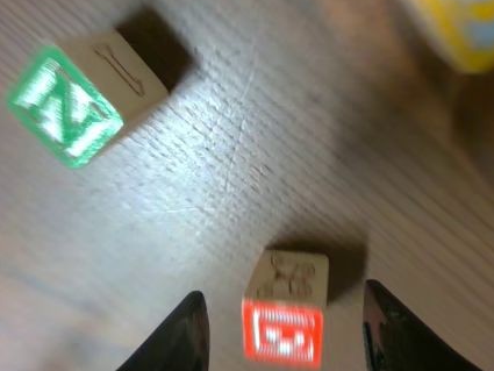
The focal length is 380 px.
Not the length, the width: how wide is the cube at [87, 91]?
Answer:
4.1 cm
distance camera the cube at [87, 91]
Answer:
10.7 cm
